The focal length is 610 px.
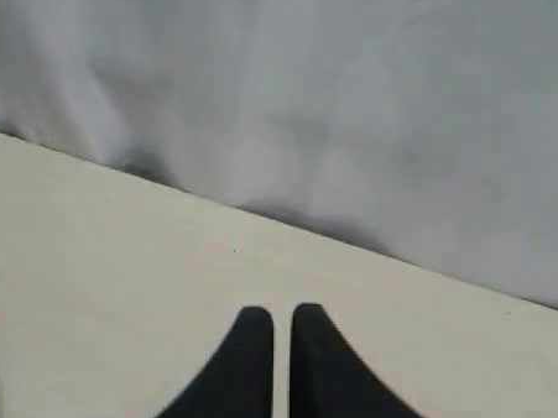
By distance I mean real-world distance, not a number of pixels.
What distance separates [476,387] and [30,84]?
1.474 feet

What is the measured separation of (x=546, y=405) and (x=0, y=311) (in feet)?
1.401

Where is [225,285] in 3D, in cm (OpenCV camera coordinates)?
(-4.5, 6.4, 51.1)

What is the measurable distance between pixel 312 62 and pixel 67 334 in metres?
0.276

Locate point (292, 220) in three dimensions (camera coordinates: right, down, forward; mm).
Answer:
(13, 11, 561)

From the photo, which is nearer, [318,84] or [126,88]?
[318,84]

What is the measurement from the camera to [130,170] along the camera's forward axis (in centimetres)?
58.0

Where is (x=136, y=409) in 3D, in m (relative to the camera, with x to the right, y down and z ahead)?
(-0.102, 0.144, 0.438)

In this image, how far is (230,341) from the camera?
0.321 ft

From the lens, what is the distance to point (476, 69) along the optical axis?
0.385 meters

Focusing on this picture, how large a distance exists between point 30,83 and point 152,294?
21.7cm

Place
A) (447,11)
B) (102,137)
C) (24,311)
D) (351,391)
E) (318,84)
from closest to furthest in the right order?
(351,391), (447,11), (318,84), (24,311), (102,137)

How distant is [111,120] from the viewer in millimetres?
535

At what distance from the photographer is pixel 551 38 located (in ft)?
1.162

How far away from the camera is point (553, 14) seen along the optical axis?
34.4cm

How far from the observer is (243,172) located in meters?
0.532

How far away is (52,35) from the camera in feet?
1.572

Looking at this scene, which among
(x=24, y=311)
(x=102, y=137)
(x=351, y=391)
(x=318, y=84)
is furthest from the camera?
(x=102, y=137)

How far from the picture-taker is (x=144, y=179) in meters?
0.574

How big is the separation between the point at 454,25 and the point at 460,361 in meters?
0.265

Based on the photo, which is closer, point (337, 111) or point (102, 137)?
point (337, 111)

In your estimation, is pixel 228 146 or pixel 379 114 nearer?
pixel 379 114

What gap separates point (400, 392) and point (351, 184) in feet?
0.543
